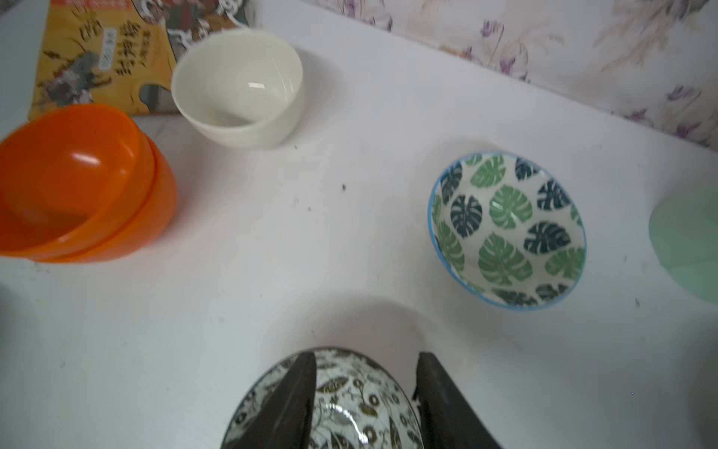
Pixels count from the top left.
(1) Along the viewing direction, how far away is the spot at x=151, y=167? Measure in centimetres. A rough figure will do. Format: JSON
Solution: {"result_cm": 18}
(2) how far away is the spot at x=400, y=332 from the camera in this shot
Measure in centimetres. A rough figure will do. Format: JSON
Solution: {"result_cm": 22}
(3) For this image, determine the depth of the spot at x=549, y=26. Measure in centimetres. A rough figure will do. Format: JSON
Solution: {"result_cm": 30}
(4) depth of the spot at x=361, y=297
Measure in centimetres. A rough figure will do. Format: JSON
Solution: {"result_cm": 22}
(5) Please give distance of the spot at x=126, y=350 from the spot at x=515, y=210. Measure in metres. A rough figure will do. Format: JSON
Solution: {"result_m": 0.36}
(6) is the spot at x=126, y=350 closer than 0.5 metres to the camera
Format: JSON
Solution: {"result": true}
